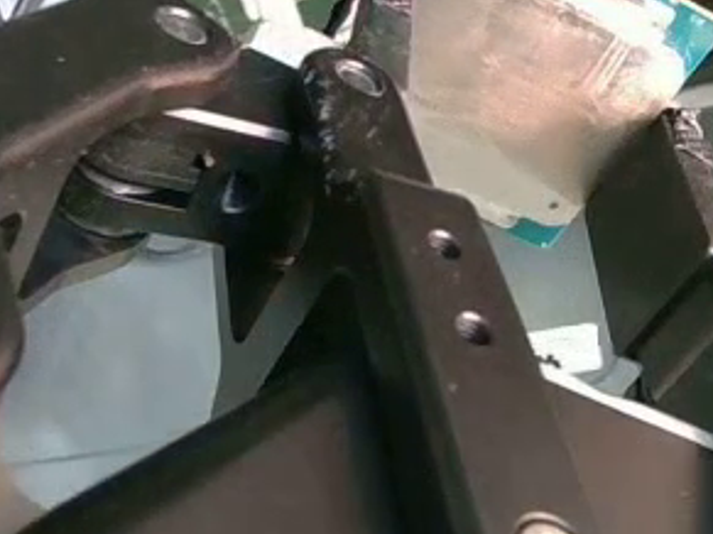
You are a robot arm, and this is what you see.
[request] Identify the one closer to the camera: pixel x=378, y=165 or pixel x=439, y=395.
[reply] Pixel x=378, y=165 and pixel x=439, y=395 differ in depth, and the closer of them is pixel x=439, y=395.
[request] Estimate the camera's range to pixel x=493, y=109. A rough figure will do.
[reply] In camera coordinates, pixel x=493, y=109 has a depth of 0.14 metres.
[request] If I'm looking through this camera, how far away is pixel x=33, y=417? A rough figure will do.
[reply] Pixel x=33, y=417 lies at roughly 0.31 metres from the camera.
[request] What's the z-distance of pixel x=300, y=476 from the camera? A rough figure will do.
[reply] In camera coordinates, pixel x=300, y=476 has a depth of 0.07 metres.
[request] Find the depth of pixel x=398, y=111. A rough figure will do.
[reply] Judging by eye, pixel x=398, y=111 is 0.11 metres from the camera.
